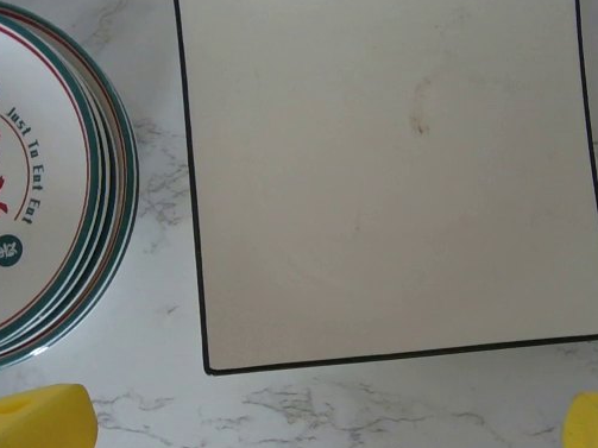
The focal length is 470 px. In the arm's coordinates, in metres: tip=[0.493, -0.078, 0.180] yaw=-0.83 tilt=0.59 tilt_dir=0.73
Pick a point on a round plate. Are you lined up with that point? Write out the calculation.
Round plate: pixel (20, 214)
Going straight down, the gripper lands at: (329, 344)
Offset right in the picture ≈ -0.159 m
Offset up in the picture ≈ 0.067 m
Picture right, in the arm's axes = (cos(yaw), sin(yaw)) = (cos(-0.83), sin(-0.83)) = (0.675, -0.738)
Picture up, in the arm's axes = (-sin(yaw), cos(yaw)) = (0.738, 0.675)
Move = offset right * picture right + offset up * picture up = -0.159 * (0.675, -0.738) + 0.067 * (0.738, 0.675) = (-0.058, 0.163) m
Goal = tip + move = (0.493, -0.078) + (-0.058, 0.163) = (0.435, 0.085) m
Distance to move = sqrt((-0.058)^2 + 0.163^2) = 0.173 m
Lined up (within 0.02 m)? 0.173 >= 0.02, so no
